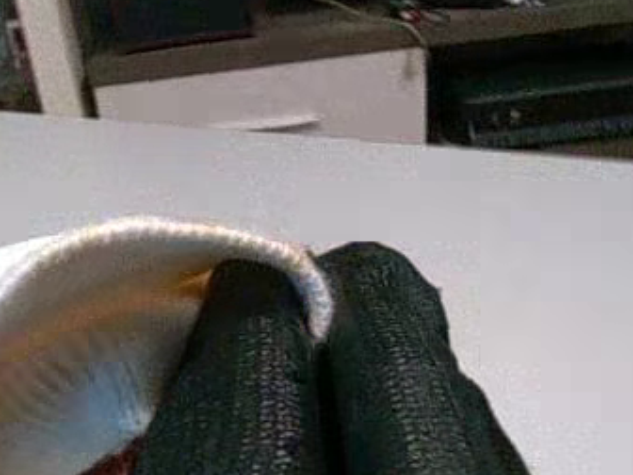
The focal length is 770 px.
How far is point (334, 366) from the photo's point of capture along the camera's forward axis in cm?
7.4

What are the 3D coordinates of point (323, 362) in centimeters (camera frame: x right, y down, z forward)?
(0.0, 1.2, 7.6)

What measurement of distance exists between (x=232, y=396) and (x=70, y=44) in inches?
47.61

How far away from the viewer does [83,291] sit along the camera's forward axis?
0.076m

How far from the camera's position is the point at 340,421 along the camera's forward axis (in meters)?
0.069

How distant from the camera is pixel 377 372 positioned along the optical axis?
69 millimetres

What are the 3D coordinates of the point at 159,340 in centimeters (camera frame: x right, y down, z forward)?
(-1.8, 1.2, 8.6)

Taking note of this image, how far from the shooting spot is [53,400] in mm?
85

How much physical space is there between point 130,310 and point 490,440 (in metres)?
0.040

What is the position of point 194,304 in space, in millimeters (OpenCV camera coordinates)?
(-14, 7, 85)

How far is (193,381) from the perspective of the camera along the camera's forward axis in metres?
0.067

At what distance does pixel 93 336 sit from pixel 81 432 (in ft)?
0.052

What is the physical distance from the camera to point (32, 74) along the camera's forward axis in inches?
47.78

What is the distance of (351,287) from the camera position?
82mm

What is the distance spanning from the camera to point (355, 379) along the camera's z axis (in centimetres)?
7.0
